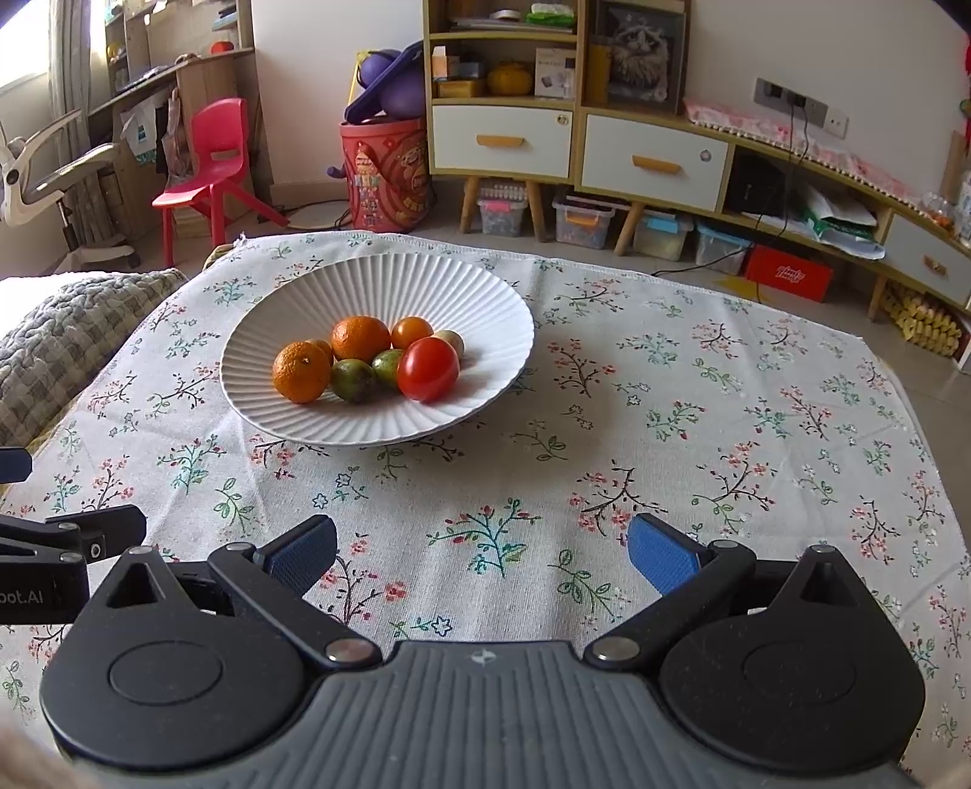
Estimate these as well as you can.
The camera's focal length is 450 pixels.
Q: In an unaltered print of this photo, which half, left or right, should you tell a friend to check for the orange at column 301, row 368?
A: Left
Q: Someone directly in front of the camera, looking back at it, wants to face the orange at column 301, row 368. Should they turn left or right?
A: Right
